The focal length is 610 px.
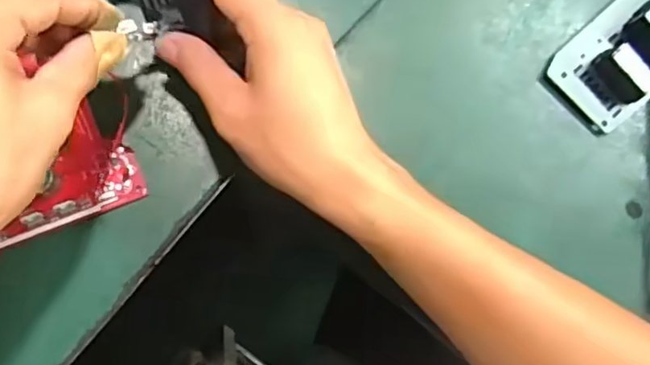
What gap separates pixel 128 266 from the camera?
0.331 metres

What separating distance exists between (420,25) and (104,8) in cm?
18.2

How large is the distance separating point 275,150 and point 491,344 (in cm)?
14.1

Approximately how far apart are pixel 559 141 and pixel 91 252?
276mm

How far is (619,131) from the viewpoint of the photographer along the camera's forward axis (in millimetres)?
374

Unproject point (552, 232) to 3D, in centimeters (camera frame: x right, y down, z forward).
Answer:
(13.3, 3.0, 36.8)

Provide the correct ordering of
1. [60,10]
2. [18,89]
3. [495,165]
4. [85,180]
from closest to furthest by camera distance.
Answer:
[18,89], [60,10], [85,180], [495,165]

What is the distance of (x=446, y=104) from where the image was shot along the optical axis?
36.6 centimetres

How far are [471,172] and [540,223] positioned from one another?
51 millimetres

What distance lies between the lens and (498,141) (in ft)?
1.192

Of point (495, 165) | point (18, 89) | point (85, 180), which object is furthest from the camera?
point (495, 165)

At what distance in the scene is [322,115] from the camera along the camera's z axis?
0.276m

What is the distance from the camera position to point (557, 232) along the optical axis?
0.369 metres

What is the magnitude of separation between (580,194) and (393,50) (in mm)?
140

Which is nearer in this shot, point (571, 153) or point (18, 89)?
point (18, 89)

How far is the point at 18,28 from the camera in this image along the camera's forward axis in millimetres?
230

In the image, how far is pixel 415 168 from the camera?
1.192 ft

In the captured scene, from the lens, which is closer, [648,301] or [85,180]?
[85,180]

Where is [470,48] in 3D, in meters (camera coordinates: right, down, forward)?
(0.085, -0.079, 0.369)

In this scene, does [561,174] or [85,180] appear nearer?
[85,180]

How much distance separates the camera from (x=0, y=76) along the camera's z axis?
8.62 inches

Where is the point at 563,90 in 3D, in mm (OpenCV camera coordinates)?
(139, -54, 369)

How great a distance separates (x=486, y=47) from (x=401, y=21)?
5.2 cm
